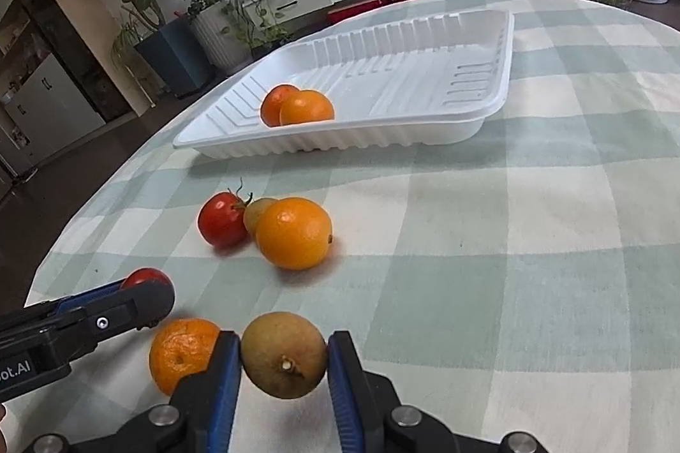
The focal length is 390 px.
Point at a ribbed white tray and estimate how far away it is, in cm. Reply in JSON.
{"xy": [424, 78], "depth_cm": 27.4}
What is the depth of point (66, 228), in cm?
43.0
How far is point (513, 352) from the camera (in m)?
0.12
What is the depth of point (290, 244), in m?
0.18
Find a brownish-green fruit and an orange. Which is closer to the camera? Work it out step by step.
Brownish-green fruit: at (282, 346), depth ≈ 10.7 cm
Orange: at (183, 346), depth ≈ 15.8 cm
Comparison: 10.7 < 15.8
Answer: brownish-green fruit
